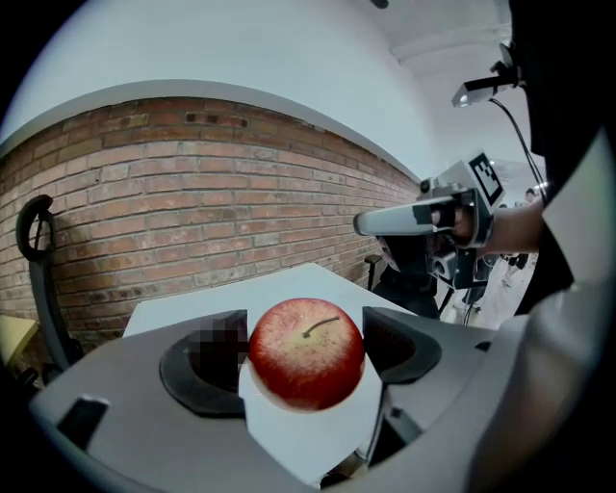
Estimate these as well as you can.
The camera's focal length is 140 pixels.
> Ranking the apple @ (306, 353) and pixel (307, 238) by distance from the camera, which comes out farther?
Pixel (307, 238).
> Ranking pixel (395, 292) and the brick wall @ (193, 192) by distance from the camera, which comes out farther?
Pixel (395, 292).
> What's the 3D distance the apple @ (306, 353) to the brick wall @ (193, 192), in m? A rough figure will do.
0.54m.
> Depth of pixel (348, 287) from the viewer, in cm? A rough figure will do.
53cm.
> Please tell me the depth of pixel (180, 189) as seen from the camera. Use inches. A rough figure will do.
14in.
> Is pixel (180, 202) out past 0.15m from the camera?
Yes.
